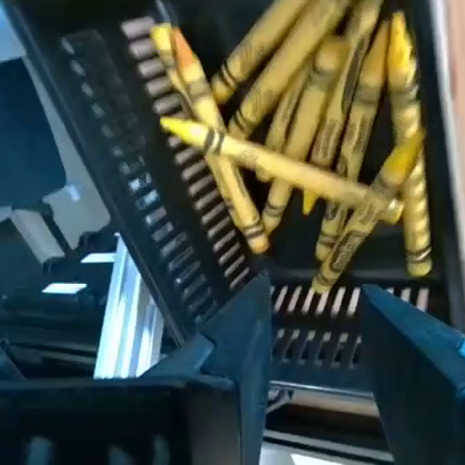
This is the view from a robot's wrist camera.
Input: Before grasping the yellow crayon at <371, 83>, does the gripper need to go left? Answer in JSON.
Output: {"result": false}
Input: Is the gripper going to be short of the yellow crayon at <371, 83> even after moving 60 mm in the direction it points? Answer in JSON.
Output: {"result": false}
